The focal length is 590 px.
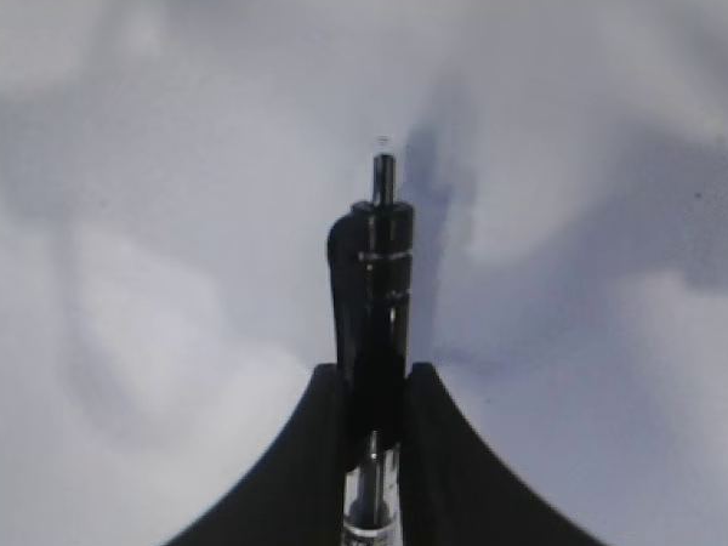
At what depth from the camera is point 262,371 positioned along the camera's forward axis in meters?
0.145

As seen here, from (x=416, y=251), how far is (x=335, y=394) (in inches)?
1.62

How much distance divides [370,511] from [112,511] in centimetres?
8.5

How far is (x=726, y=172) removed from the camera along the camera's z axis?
114 mm

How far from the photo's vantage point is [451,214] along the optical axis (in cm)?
12.5

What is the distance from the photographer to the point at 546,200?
121mm

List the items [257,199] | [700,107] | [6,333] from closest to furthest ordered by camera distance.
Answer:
[700,107]
[257,199]
[6,333]

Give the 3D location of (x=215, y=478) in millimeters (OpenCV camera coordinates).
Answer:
(-38, 53, 157)

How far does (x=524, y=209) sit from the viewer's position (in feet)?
0.402

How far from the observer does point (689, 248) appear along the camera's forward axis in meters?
0.119

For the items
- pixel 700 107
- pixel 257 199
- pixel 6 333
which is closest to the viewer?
pixel 700 107

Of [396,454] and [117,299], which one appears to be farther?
[117,299]

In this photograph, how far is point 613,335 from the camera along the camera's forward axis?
0.419ft

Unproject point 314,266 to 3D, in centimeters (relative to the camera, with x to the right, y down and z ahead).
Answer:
(-1.1, -0.2, 13.4)

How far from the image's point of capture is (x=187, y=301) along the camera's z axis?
5.62 inches

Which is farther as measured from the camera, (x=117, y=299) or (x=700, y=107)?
(x=117, y=299)

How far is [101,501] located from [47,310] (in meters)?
0.056

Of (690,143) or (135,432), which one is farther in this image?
(135,432)

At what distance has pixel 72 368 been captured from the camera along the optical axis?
0.154m

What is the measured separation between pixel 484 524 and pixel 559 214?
73mm

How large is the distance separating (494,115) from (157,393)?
0.105 m

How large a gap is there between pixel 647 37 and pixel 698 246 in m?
0.042

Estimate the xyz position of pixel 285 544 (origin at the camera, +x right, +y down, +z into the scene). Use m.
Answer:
(-0.008, 0.029, 0.064)
